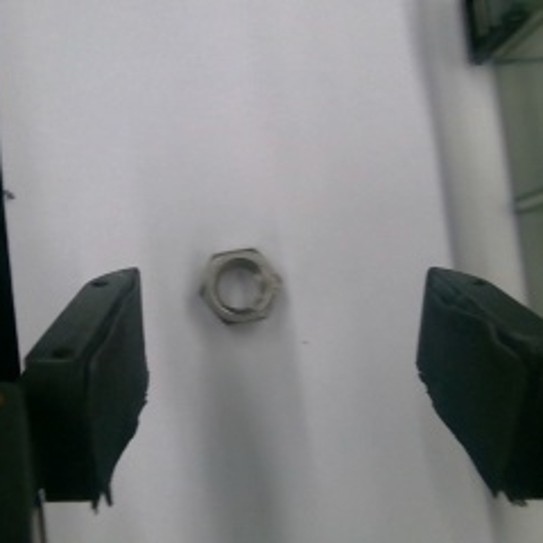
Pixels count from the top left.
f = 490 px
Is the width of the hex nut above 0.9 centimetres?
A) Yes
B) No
A
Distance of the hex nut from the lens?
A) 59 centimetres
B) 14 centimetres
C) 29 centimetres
B
